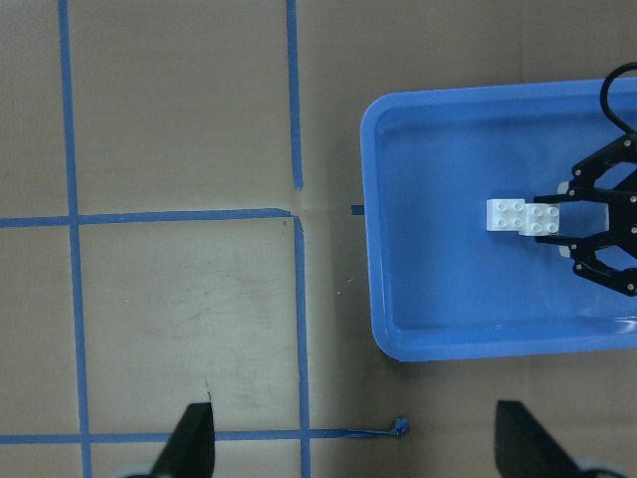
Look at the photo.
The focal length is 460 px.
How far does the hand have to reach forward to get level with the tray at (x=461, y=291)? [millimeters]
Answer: 325 mm.
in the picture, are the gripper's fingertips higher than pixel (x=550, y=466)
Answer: Yes.
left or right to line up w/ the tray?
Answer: Right.
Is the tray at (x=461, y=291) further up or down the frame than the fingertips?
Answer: Up.
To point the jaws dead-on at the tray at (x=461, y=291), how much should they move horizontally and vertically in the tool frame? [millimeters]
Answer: Right: 136 mm, down: 30 mm.
